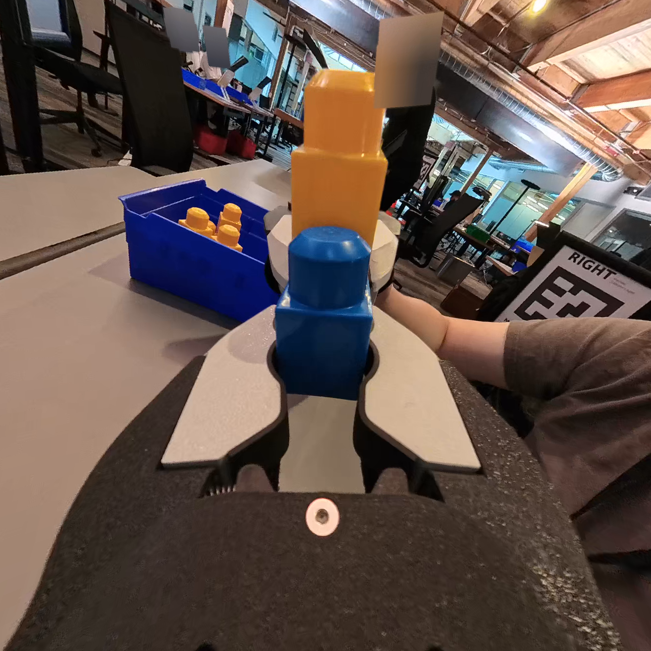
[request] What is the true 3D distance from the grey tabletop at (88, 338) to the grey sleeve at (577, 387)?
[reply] 566 millimeters
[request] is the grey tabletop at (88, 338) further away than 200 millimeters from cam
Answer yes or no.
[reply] yes
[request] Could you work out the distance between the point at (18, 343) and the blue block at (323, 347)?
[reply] 298 millimeters
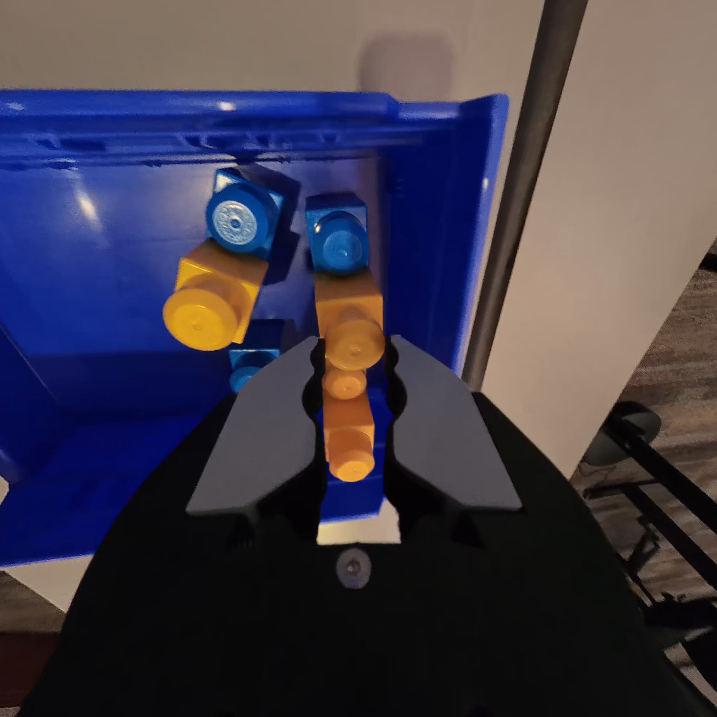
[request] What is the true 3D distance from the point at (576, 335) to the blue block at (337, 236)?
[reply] 242 millimeters
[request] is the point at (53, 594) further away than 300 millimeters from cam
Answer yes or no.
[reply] yes
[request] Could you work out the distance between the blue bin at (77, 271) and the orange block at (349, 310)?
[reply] 183 millimeters
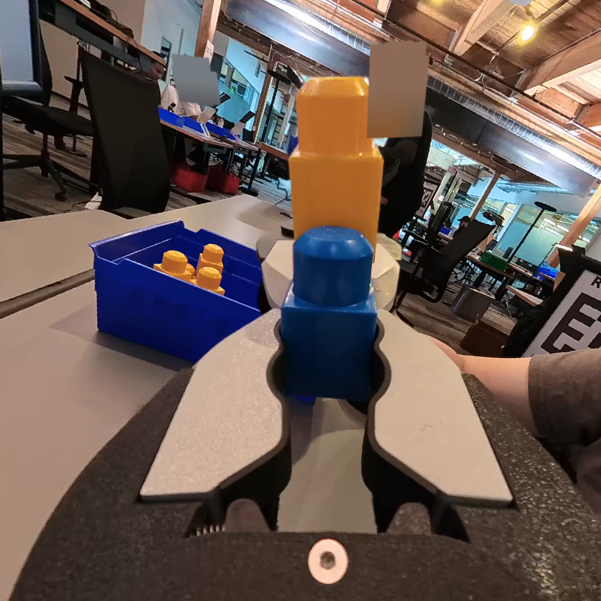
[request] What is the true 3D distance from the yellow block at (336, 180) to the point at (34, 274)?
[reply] 484 millimeters
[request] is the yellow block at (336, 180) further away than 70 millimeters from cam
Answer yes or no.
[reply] yes
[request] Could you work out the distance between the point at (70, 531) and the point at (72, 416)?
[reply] 279 millimeters
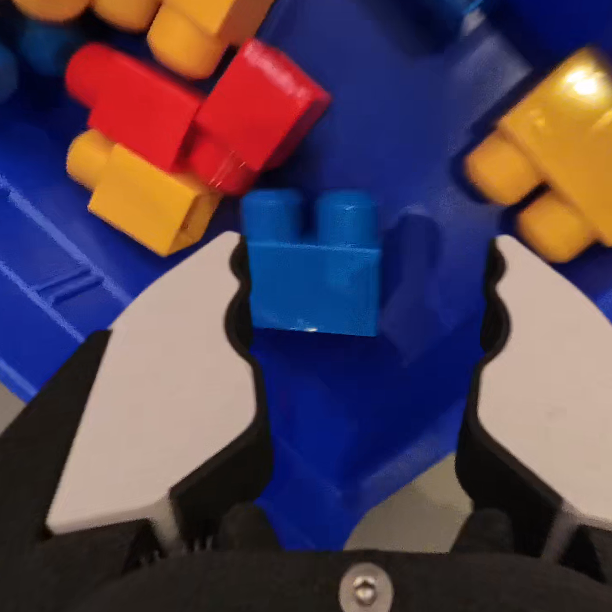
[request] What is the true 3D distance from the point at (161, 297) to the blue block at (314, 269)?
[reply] 93 millimeters
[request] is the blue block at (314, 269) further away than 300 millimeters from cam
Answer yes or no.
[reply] no
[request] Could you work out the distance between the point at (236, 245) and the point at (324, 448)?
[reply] 127 millimeters
